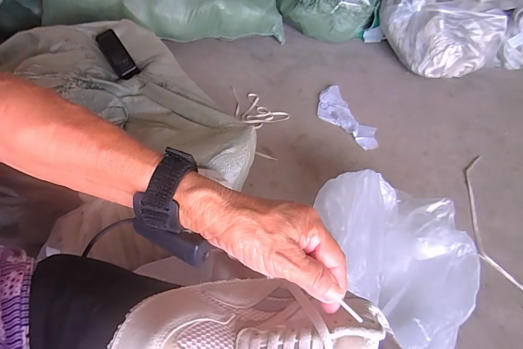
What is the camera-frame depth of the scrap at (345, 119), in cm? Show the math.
Opposite edges: (321, 91), (373, 149)
Physical span across the line of sight ≈ 25.6 cm
Span in the image = √((373 − 321)² + (149 − 91)²) = 78 px
Focal length ≈ 320 px
Distance from the camera = focal length × physical span ÷ span in the image = 320 × 25.6 ÷ 78 = 105.0 cm
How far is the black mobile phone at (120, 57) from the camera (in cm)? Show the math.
Opposite edges: (101, 32), (132, 77)
Physical span across the line of sight ≈ 14.3 cm
Span in the image = √((132 − 101)² + (77 − 32)²) = 55 px
Distance from the camera = focal length × physical span ÷ span in the image = 320 × 14.3 ÷ 55 = 83.2 cm
